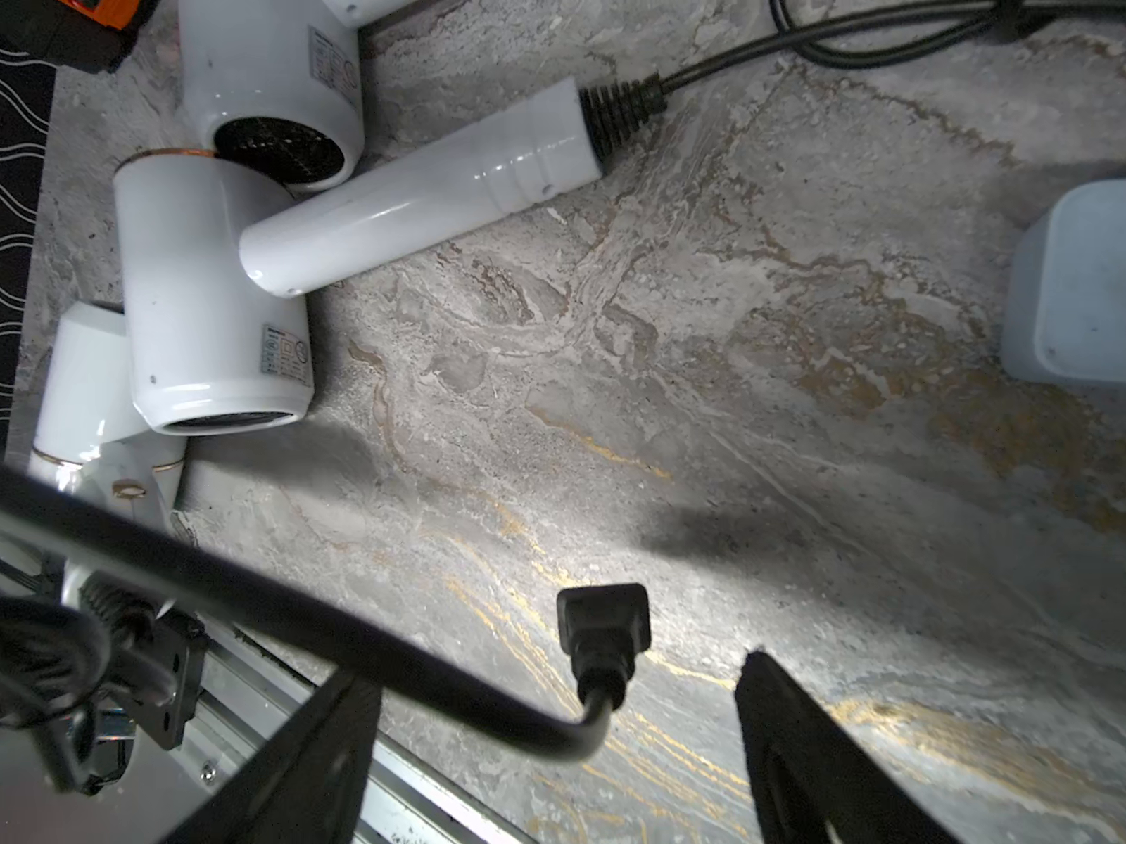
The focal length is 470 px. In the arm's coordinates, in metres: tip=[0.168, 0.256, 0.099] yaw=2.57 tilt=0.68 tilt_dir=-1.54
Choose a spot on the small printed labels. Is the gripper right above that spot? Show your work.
Small printed labels: at (285, 360)
Where the gripper would land: (585, 661)
Offset right in the picture ≈ -0.181 m
Offset up in the picture ≈ 0.086 m
Picture right, in the arm's axes = (cos(yaw), sin(yaw)) = (cos(2.57), sin(2.57)) = (-0.841, 0.541)
Picture up, in the arm's axes = (-sin(yaw), cos(yaw)) = (-0.541, -0.841)
Move = offset right × picture right + offset up × picture up = -0.181 × (-0.841, 0.541) + 0.086 × (-0.541, -0.841) = (0.106, -0.170) m
Target = tip + move = (0.168, 0.256) + (0.106, -0.170) = (0.274, 0.086) m
Distance to move = √(0.106² + (-0.170)²) = 0.200 m
Lined up (within 0.02 m)? 0.200 ≥ 0.02, so no
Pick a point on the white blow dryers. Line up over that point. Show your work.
White blow dryers: at (198, 276)
Where the gripper would land: (585, 661)
Offset right in the picture ≈ -0.202 m
Offset up in the picture ≈ 0.118 m
Picture right, in the arm's axes = (cos(yaw), sin(yaw)) = (cos(2.57), sin(2.57)) = (-0.841, 0.541)
Picture up, in the arm's axes = (-sin(yaw), cos(yaw)) = (-0.541, -0.841)
Move = offset right × picture right + offset up × picture up = -0.202 × (-0.841, 0.541) + 0.118 × (-0.541, -0.841) = (0.106, -0.209) m
Target = tip + move = (0.168, 0.256) + (0.106, -0.209) = (0.274, 0.047) m
Distance to move = √(0.106² + (-0.209)²) = 0.234 m
Lined up before the move (within 0.02 m)? 0.234 ≥ 0.02, so no
